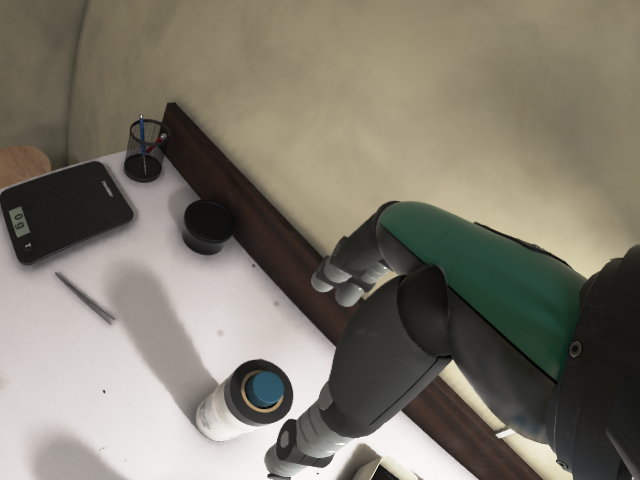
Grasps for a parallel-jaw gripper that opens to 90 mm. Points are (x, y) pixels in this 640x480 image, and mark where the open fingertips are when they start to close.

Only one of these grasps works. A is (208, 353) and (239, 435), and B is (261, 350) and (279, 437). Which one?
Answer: B

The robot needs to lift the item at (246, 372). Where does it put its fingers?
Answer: [[232, 359], [283, 430]]

